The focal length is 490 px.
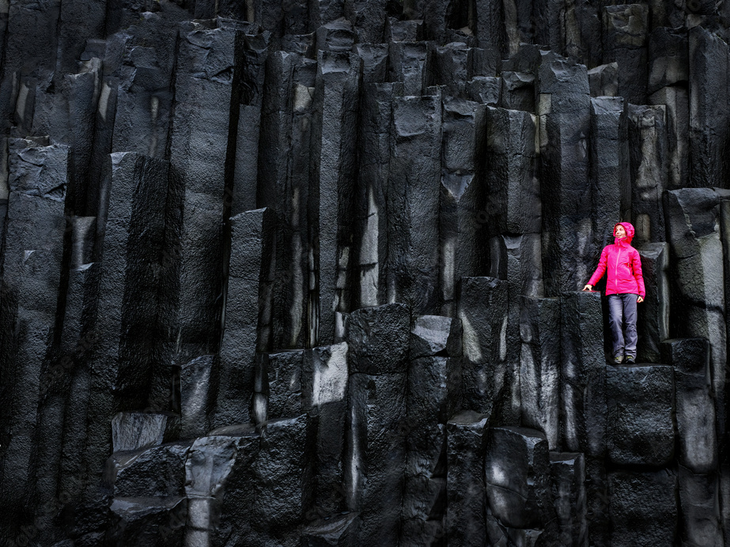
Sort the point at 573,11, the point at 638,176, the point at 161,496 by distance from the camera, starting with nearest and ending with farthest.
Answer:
1. the point at 161,496
2. the point at 638,176
3. the point at 573,11

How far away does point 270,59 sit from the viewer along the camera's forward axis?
29.0ft

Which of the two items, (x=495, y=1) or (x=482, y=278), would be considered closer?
(x=482, y=278)

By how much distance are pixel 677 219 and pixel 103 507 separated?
9186 millimetres

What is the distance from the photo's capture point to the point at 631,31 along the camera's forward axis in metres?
9.57

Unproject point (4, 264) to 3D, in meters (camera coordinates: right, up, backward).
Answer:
(-5.38, 0.13, -7.36)

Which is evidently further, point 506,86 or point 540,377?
point 506,86

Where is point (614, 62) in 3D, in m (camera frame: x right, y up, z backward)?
(4.69, 3.95, -9.14)

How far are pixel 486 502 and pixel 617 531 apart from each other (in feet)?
6.19

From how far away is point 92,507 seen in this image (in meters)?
6.45

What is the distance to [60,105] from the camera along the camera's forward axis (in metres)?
8.88

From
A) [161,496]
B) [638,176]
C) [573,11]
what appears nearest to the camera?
[161,496]

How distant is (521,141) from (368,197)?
2591 mm

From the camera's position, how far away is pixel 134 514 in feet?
19.9

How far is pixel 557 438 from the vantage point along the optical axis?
6.82 meters

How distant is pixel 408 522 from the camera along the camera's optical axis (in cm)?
659

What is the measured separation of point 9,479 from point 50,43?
813 centimetres

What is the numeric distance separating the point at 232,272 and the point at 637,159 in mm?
6727

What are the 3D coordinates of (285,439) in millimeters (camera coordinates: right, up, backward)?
(-1041, -2186, -6468)

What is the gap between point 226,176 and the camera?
7.98 metres

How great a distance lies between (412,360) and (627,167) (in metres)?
4.73

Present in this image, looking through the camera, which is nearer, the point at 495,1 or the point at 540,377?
the point at 540,377

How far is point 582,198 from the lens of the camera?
7.59m
